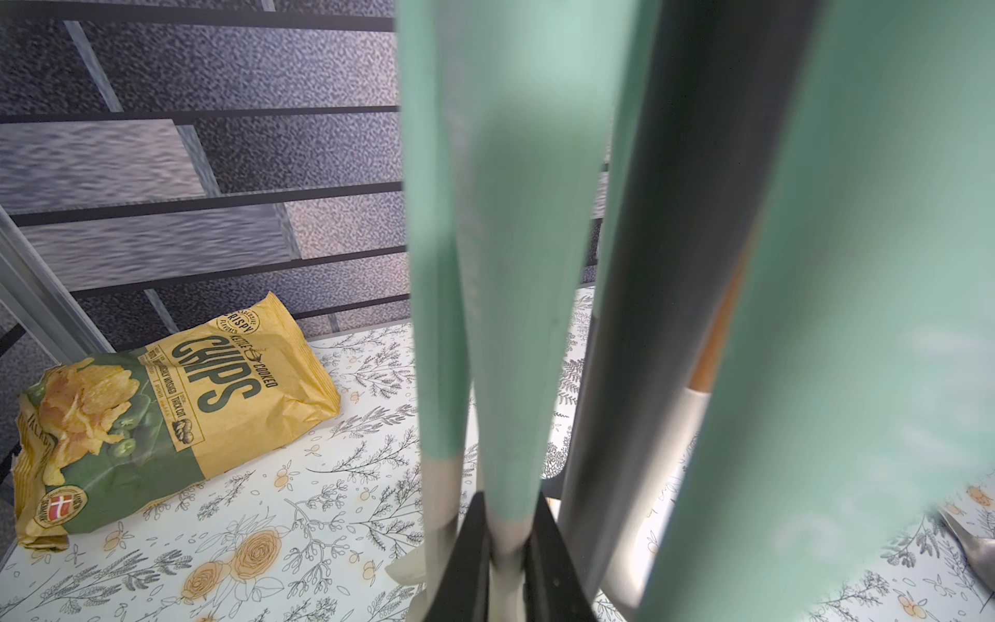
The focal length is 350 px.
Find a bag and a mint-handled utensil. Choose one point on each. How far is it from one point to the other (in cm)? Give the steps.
Bag: at (140, 422), depth ≈ 32.2 cm
Mint-handled utensil: at (440, 502), depth ≈ 8.9 cm
Gap across the image ≈ 32.4 cm
Depth gap = 32.2 − 8.9 = 23.3 cm
Straight-line distance = √(gap across the image² + depth gap²) = √(32.4² + 23.3²) = 39.9 cm
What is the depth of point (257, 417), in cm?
36.9
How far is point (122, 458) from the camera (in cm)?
30.3
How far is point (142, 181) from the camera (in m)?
0.41
